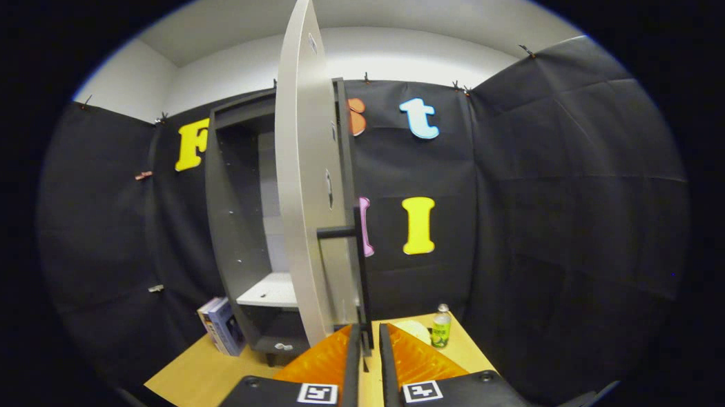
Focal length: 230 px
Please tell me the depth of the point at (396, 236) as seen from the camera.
112.1 centimeters or so.
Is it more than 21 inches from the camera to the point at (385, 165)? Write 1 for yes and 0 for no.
1
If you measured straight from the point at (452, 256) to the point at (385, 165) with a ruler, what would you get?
I get 67.2 centimeters.
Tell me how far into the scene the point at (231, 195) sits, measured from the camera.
59.4 centimeters from the camera.
